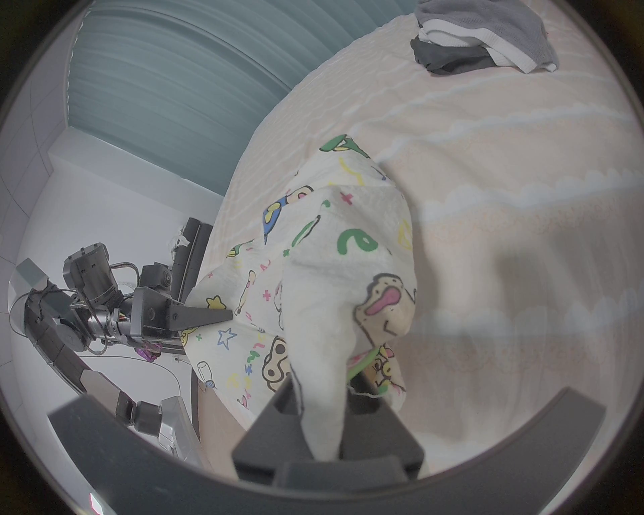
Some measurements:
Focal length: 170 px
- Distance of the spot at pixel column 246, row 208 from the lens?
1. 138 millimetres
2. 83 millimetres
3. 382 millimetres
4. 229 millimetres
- 3
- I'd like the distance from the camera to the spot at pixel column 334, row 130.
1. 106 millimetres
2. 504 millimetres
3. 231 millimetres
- 3
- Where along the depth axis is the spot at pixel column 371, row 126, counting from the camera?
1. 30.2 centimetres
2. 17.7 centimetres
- 2
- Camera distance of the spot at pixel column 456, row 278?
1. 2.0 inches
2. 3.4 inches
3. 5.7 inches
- 2
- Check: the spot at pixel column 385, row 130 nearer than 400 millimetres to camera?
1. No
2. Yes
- 2
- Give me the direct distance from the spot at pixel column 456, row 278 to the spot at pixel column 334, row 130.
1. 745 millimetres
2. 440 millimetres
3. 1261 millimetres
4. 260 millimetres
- 4
